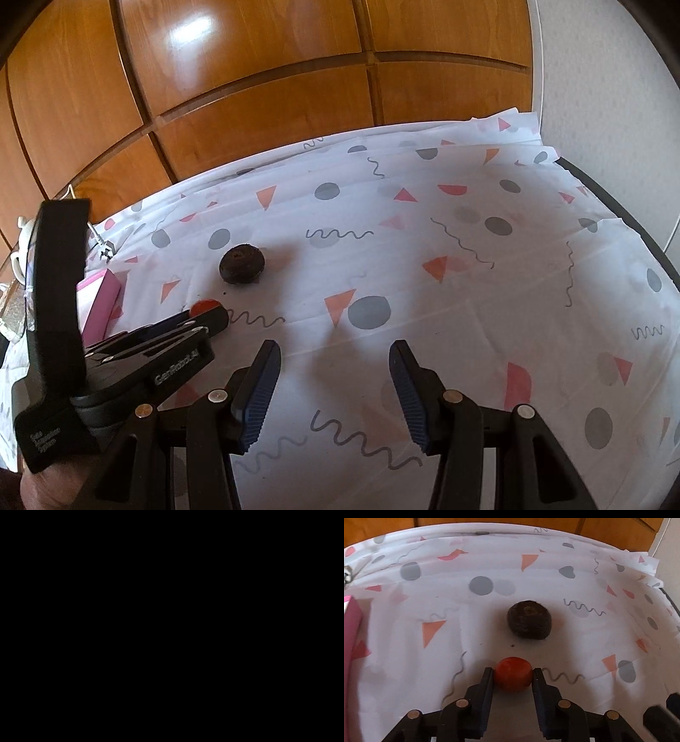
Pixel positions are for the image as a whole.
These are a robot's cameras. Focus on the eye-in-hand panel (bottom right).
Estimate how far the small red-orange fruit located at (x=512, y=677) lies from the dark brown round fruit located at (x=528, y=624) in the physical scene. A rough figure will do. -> Roughly 6 centimeters
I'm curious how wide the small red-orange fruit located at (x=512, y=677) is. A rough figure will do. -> Roughly 3 centimeters
